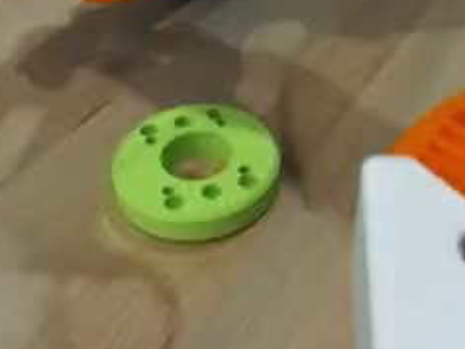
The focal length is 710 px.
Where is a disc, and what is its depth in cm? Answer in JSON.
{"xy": [199, 157], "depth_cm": 39.7}
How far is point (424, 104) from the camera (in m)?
0.449
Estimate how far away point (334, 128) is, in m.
0.429
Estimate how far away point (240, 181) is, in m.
0.370
